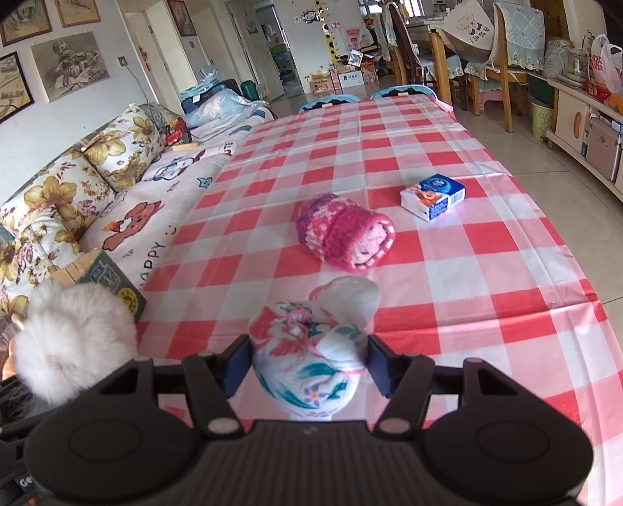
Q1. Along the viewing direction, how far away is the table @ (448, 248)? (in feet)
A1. 0.9 feet

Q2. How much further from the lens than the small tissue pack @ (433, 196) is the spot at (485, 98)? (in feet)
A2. 4.0 feet

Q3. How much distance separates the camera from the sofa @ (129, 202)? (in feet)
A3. 3.3 feet

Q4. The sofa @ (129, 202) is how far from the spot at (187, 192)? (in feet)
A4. 1.3 feet

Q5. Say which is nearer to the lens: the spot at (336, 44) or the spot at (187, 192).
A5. the spot at (187, 192)

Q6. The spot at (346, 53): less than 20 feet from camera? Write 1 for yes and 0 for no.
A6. 1

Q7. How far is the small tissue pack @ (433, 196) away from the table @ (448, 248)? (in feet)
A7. 0.2 feet

